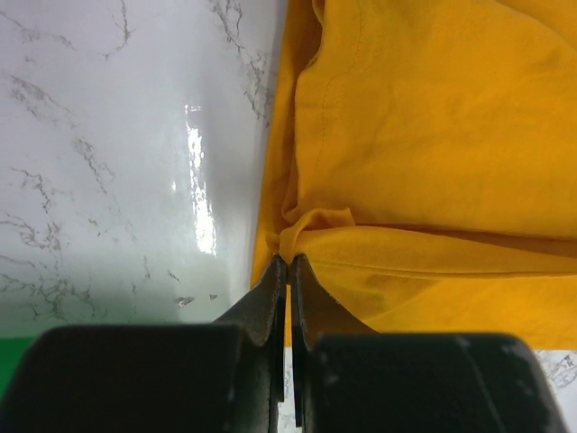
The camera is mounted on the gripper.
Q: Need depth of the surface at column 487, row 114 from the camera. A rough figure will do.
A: It's about 17 centimeters away.
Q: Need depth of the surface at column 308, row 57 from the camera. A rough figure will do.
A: It's about 15 centimeters away.
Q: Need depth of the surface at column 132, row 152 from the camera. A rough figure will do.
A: It's about 15 centimeters away.
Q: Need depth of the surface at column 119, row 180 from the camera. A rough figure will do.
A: It's about 16 centimeters away.
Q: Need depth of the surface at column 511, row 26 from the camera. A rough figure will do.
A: It's about 15 centimeters away.
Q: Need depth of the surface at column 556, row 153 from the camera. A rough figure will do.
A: It's about 18 centimeters away.
